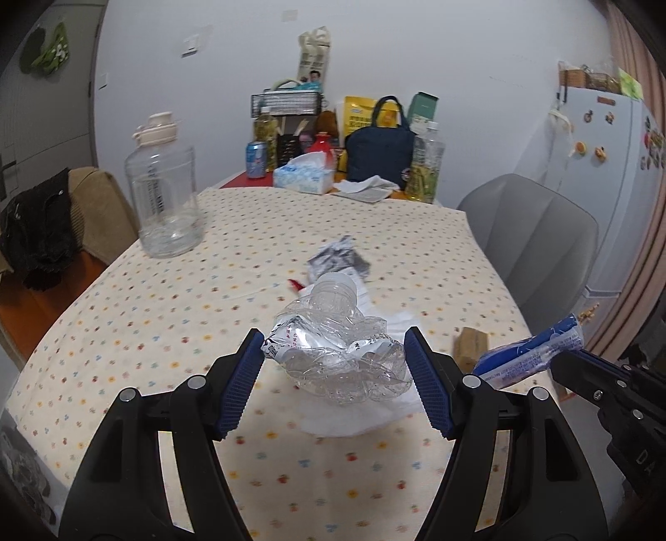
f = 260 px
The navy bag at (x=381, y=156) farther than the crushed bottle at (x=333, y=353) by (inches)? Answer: 23.1
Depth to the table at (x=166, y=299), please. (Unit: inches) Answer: 10.9
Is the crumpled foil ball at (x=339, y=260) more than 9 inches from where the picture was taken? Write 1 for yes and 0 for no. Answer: 1
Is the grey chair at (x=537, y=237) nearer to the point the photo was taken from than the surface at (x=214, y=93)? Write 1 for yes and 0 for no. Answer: 1
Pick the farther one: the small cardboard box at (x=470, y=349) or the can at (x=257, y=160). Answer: can
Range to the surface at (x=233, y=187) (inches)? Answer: 26.7
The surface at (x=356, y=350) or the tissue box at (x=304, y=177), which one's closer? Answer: surface at (x=356, y=350)
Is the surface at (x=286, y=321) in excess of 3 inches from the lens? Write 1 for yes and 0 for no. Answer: 1
